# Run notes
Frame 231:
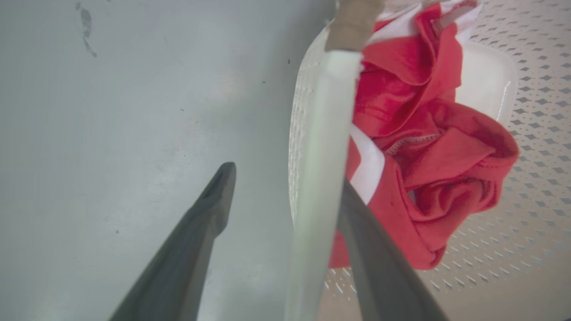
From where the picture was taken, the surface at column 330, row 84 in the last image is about 0.07 m away.
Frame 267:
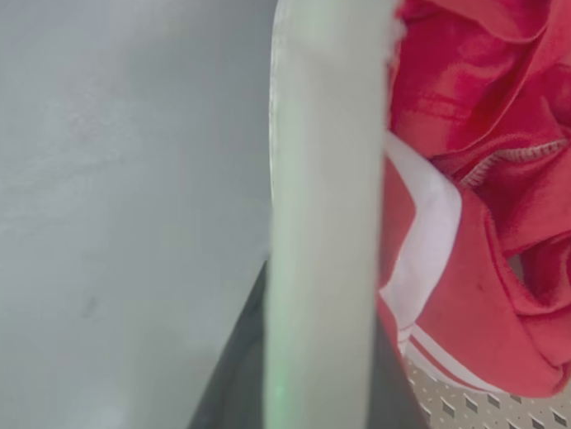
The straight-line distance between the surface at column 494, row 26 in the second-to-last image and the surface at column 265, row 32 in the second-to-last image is 0.19 m.
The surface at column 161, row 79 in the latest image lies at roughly 0.23 m from the camera.
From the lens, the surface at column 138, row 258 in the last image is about 0.28 m away.
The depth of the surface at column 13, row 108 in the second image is 0.23 m.
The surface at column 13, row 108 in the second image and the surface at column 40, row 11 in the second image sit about 0.05 m from each other.
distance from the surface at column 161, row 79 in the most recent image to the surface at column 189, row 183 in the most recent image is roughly 0.06 m
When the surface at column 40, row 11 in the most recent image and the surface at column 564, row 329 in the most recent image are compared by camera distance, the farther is the surface at column 40, row 11 in the most recent image.
